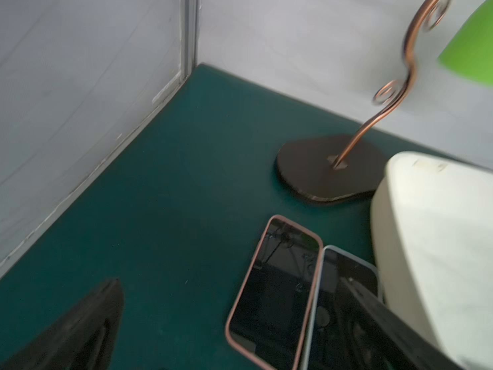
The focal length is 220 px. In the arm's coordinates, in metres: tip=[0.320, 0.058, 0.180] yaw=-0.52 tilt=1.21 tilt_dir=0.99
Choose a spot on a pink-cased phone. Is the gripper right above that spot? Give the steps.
Pink-cased phone: pixel (293, 224)
Spot straight below the gripper: (203, 343)
Offset right in the image ≈ 0.114 m
Offset up in the image ≈ 0.124 m
Image right, in the arm's axes = (cos(yaw), sin(yaw)) = (cos(-0.52), sin(-0.52)) = (0.868, -0.497)
Image up, in the arm's axes = (-sin(yaw), cos(yaw)) = (0.497, 0.868)
Move = offset right × image right + offset up × image up = 0.114 × (0.868, -0.497) + 0.124 × (0.497, 0.868) = (0.161, 0.051) m
Target = tip + move = (0.320, 0.058) + (0.161, 0.051) = (0.481, 0.109) m
Distance to move = √(0.161² + 0.051²) = 0.169 m
Lined up (within 0.02 m)? 0.169 ≥ 0.02, so no
